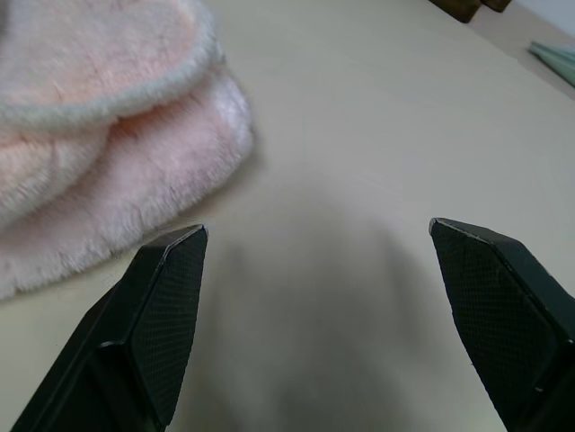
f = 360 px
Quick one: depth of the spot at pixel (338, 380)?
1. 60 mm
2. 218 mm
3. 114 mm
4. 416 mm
3

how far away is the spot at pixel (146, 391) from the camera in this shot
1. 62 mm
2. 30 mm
1

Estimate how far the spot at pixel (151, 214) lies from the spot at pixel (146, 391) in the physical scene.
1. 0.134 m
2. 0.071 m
2

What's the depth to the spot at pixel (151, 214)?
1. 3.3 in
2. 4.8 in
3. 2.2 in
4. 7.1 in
2

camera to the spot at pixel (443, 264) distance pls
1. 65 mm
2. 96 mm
2

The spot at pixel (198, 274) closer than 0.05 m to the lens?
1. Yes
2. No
2

